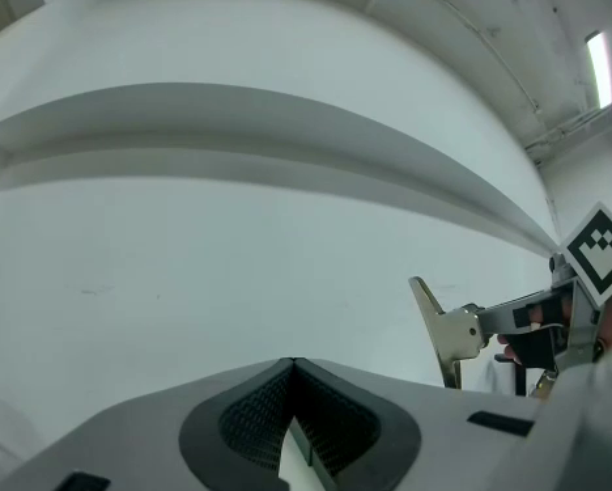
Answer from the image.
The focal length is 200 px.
Looking through the camera, the point at <460, 300> is about 65.5 centimetres away.
Looking through the camera, the point at <437, 109> is about 69.7 centimetres away.
Looking through the camera, the point at <171, 337> is about 33.3 centimetres away.
Looking through the camera, the point at <423, 303> is about 23.6 centimetres away.
Looking through the camera, the point at <183, 102> is about 37.5 centimetres away.
